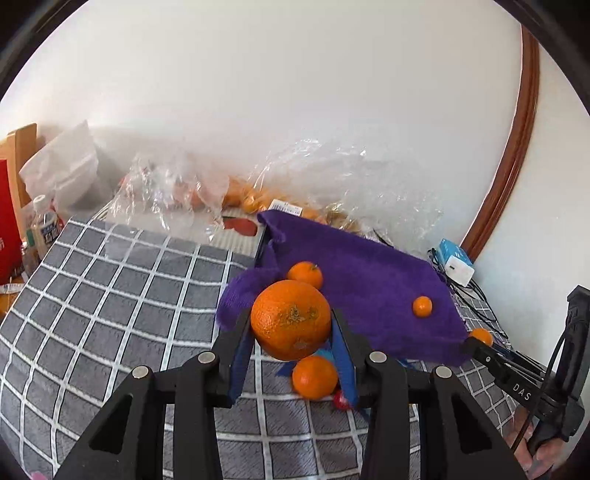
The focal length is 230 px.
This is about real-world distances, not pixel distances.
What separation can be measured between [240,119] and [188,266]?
321 mm

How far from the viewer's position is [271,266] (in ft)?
0.871

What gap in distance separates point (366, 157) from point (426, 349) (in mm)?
400

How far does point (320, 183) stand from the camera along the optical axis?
0.434 meters

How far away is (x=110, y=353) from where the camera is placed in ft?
0.438

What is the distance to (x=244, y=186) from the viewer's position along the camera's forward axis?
15.69 inches

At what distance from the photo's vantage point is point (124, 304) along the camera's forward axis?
0.175m

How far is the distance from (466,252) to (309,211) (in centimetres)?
58.4

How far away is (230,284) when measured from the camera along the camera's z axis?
0.663ft

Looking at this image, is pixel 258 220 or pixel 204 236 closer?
pixel 204 236

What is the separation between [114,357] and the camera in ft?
0.436

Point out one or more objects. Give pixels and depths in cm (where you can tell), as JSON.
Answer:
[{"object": "grey checked blanket", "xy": [111, 295], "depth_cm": 17.5}, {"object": "bottle", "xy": [46, 229]}, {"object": "purple towel", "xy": [369, 270], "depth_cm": 36.5}]

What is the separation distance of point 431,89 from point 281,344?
0.604 meters

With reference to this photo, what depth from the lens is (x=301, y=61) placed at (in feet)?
1.070

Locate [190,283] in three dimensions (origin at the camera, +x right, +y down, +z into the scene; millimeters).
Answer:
(-110, 30, 229)

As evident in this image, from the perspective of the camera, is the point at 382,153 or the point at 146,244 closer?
the point at 146,244

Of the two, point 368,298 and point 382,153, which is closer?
point 368,298

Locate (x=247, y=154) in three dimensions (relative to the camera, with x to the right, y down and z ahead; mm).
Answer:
(-92, -210, 431)
